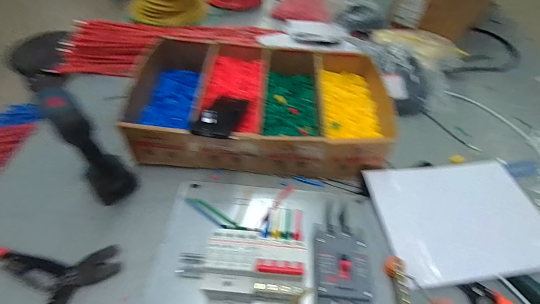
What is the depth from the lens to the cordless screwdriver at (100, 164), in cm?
45.6
